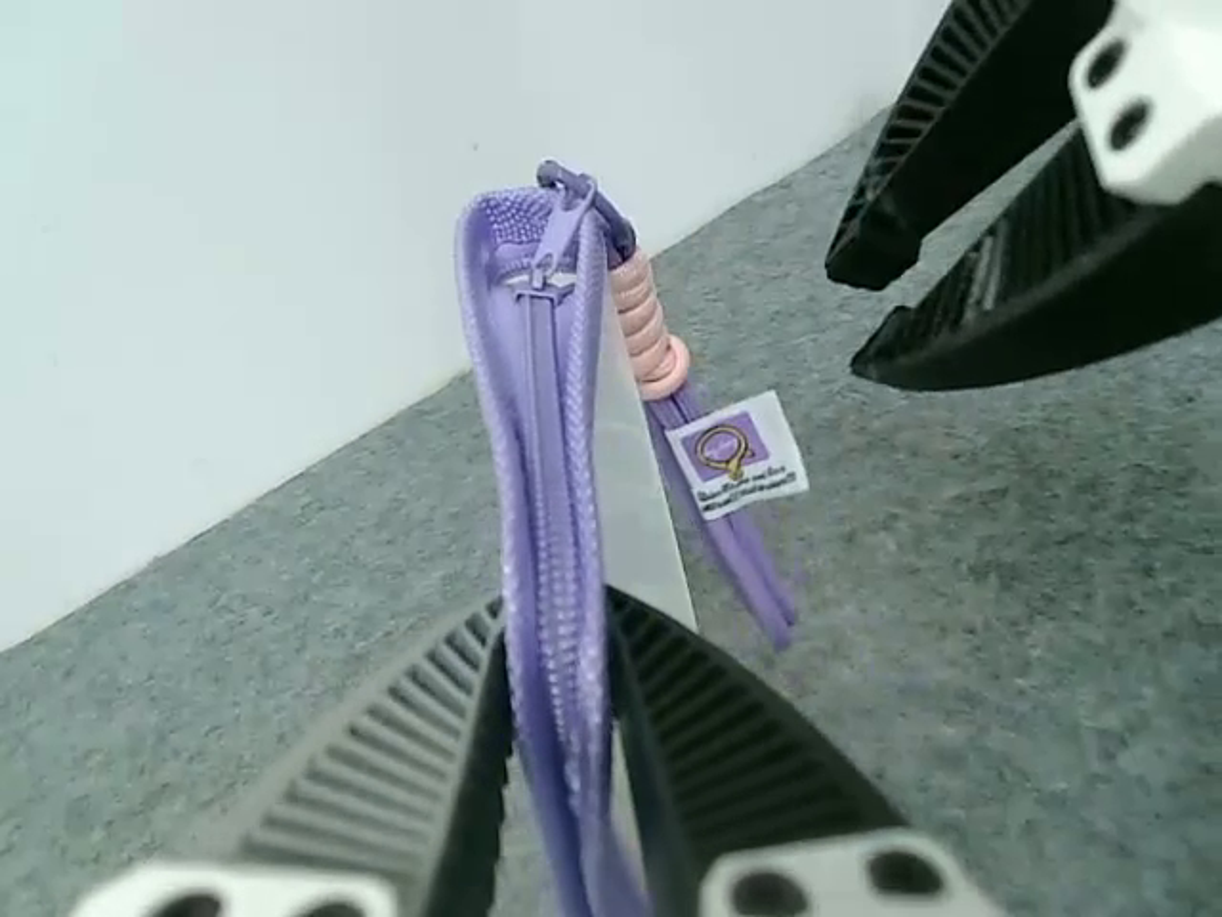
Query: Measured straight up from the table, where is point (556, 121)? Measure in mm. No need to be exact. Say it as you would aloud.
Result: One hundred nineteen millimetres
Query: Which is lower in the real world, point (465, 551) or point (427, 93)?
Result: Point (465, 551)
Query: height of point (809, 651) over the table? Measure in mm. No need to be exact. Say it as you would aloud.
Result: Zero millimetres
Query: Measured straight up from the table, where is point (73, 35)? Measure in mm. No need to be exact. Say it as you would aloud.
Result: Two hundred fifty-three millimetres
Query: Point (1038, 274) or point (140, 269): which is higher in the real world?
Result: Point (1038, 274)
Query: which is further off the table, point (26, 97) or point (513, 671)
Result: Point (26, 97)
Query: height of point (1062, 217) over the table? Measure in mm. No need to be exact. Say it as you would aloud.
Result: Two hundred seventeen millimetres
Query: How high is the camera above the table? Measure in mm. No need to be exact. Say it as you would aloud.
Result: Two hundred seventy-six millimetres
